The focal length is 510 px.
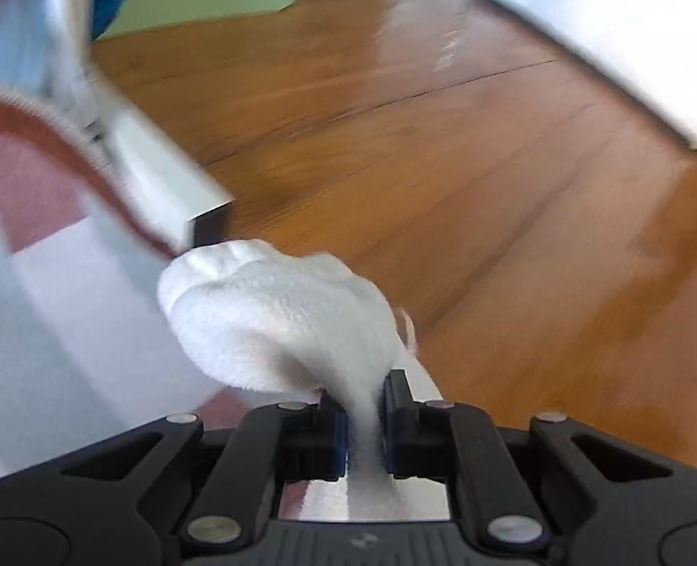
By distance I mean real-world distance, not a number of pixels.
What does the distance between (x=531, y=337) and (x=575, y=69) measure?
943 mm

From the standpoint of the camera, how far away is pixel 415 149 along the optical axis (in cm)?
54.0

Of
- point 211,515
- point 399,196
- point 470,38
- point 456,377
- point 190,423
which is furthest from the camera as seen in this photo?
point 470,38

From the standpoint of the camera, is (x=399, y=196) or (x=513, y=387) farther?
(x=399, y=196)

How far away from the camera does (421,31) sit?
2.750ft

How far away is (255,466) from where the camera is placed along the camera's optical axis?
80 mm

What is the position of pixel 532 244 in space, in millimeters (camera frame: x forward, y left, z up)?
(488, -184, 38)

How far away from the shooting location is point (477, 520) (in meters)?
0.064

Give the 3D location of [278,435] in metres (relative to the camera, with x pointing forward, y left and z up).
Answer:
(0.094, 0.013, -0.029)

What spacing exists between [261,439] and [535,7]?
1.406 m

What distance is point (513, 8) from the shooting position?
1.200m

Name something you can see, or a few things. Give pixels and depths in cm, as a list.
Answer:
- floor (493,126): 64.7 cm

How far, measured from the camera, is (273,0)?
69.1 cm

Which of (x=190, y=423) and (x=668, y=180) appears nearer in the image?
(x=190, y=423)

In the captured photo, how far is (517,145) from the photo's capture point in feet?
2.076

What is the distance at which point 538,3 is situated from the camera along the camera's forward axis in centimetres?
114.5

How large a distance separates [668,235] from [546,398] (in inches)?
17.16

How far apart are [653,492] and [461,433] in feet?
0.126
